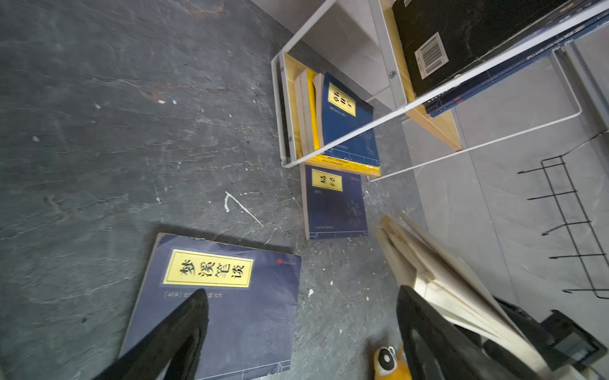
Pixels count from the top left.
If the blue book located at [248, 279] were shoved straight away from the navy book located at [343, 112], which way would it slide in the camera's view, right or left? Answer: Left
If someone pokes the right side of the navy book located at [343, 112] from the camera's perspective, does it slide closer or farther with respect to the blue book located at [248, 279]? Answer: Closer
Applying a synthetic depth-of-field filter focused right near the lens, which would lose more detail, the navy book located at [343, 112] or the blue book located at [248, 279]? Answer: The navy book
